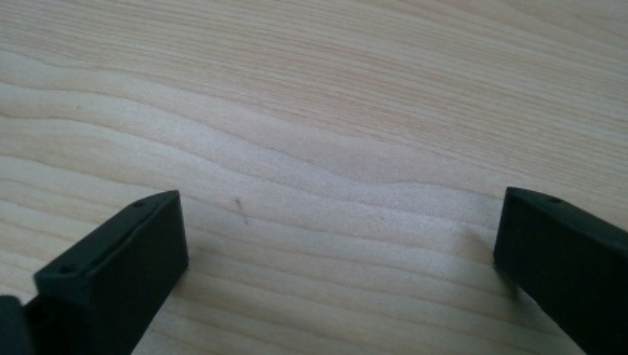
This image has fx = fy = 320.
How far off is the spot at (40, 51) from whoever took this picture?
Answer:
approximately 13.6 cm
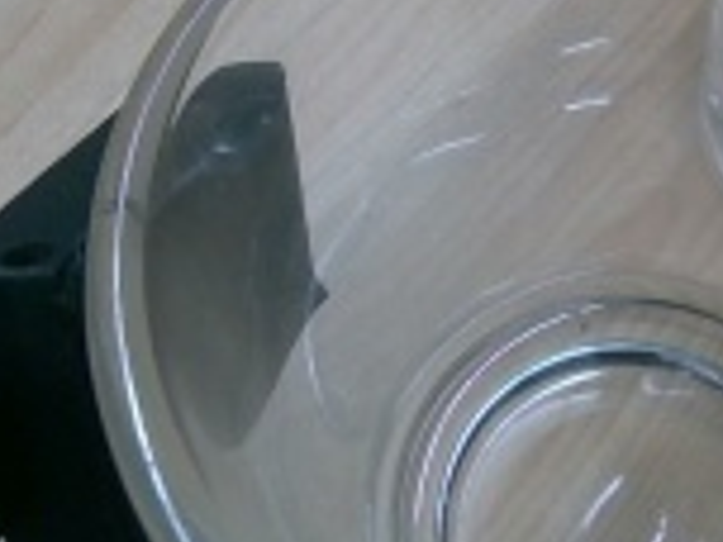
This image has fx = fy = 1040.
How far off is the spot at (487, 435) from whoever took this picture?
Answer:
approximately 13.6 cm
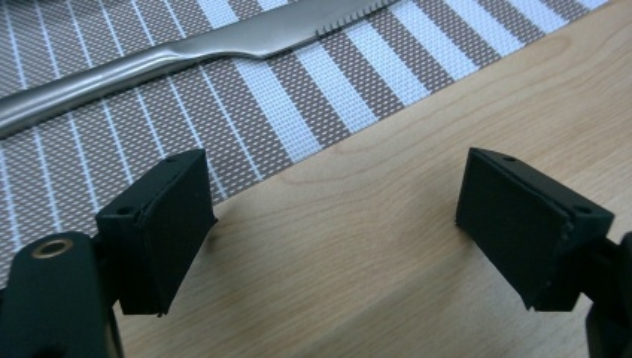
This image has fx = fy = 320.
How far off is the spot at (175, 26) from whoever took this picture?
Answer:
approximately 13.6 cm
